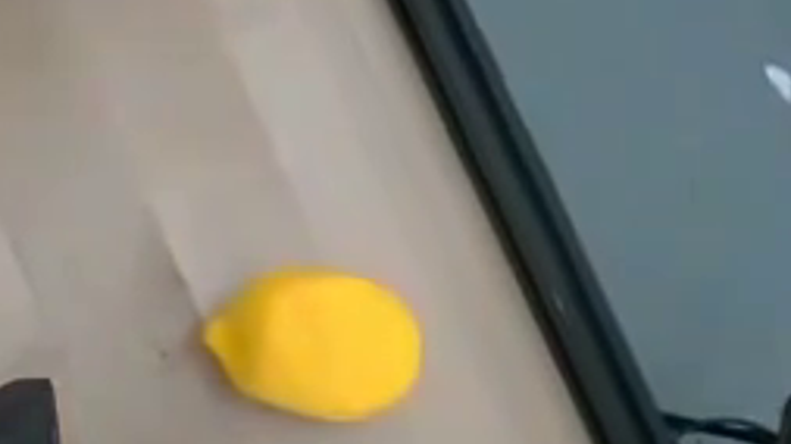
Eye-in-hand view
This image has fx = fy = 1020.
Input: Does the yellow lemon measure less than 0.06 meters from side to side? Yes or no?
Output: Yes.
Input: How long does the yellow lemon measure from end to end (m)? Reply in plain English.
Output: It comes to about 0.065 meters.
